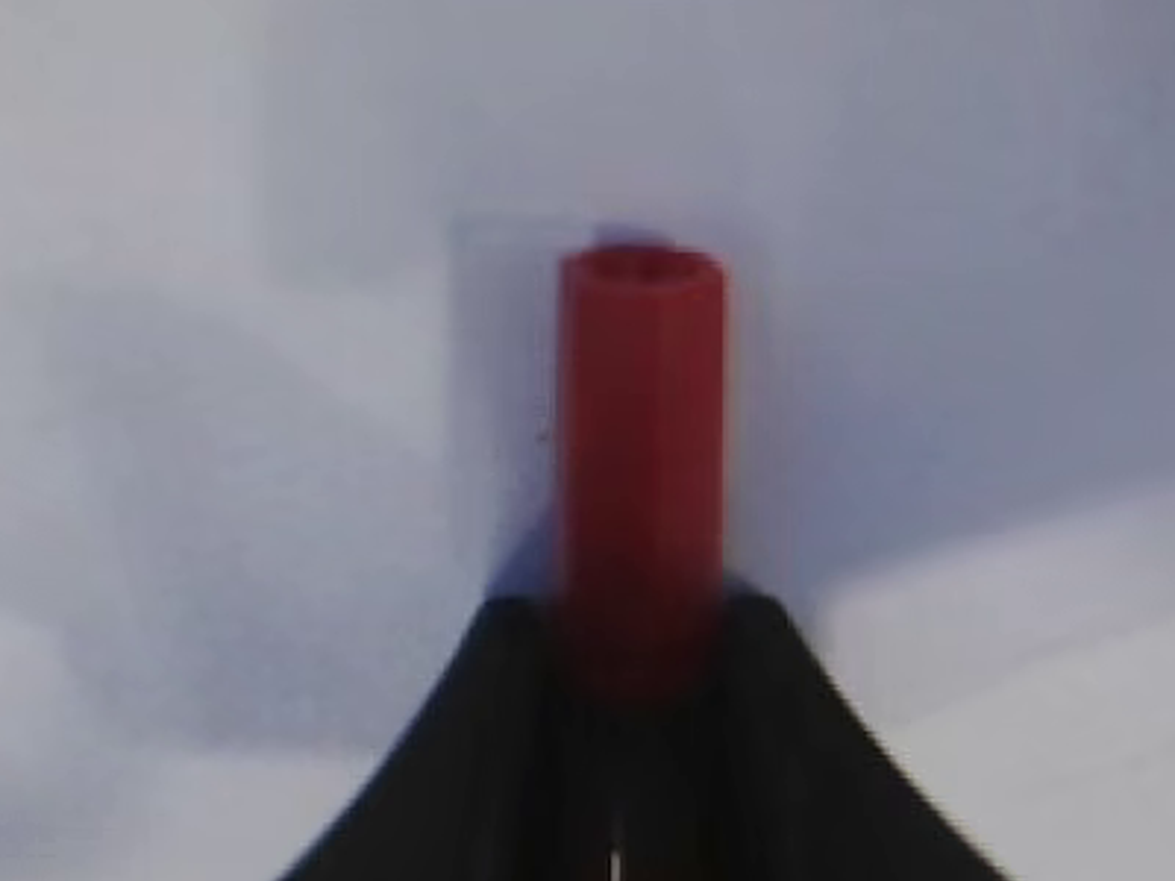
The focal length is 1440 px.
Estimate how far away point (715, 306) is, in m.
0.105
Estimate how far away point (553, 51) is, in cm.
10.3
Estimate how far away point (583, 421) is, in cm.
10.6
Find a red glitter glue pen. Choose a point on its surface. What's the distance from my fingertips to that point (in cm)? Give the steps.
Where the fingertips would meet: at (620, 640), depth: about 12.1 cm
Red glitter glue pen: at (644, 306), depth: about 10.3 cm
Ahead = object depth - fingertip depth = 10.3 - 12.1 = -1.8 cm
Right of the fingertips: about 0.2 cm
Down from the fingertips: about -2.8 cm
Total distance = sqrt(ahead^2 + right^2 + down^2) = sqrt((-1.8)^2 + 0.2^2 + (-2.8)^2) = 3.3 cm
